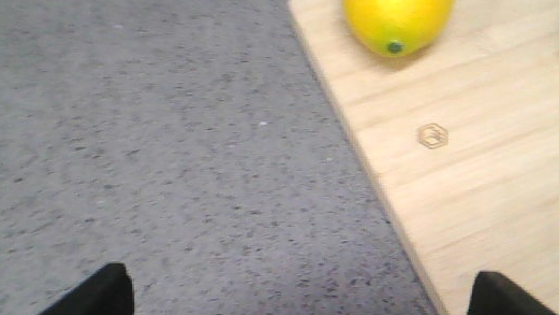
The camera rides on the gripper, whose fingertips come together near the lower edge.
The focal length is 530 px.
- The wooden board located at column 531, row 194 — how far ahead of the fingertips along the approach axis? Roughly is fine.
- The wooden board located at column 531, row 194: 6 inches.
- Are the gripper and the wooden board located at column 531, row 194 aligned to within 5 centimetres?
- no
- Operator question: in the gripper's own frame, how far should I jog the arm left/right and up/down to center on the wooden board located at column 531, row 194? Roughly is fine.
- Shift 5 inches to the right and 2 inches down.
